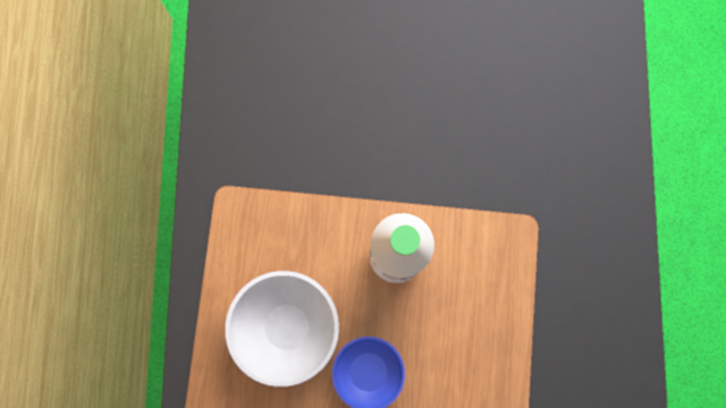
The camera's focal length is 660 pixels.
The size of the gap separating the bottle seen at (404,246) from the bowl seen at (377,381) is 7.0 cm.
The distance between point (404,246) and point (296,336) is 23.5 cm.
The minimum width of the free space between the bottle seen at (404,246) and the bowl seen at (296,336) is 6.3 cm.
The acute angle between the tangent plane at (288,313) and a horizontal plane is 0°.
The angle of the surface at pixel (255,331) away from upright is 59°.
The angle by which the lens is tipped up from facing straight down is 10°.
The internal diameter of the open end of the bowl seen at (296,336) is 12.3 cm.
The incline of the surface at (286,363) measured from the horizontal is 36°.
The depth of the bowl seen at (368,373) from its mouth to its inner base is 2.0 cm.
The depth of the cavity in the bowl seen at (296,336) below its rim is 4.8 cm.
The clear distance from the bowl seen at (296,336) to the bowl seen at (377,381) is 1.0 cm.
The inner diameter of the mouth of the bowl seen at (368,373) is 8.1 cm.
